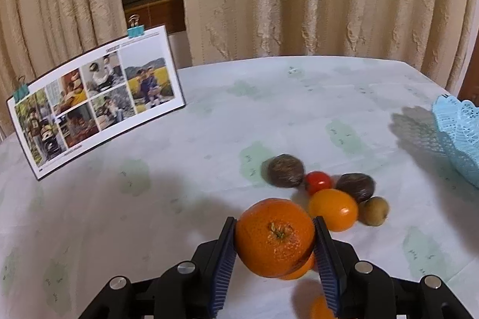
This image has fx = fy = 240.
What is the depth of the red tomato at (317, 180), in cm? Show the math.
Physical span ≈ 2.6 cm
Opposite edges: (304, 186), (329, 176)
Span in pixels = sqrt((329 - 304)^2 + (186 - 176)^2) = 27 px
Depth = focal length * physical span / span in pixels = 240 * 2.6 / 27 = 23.1 cm
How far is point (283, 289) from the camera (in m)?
0.168
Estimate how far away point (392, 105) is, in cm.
38.0
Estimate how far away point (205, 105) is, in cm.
36.1
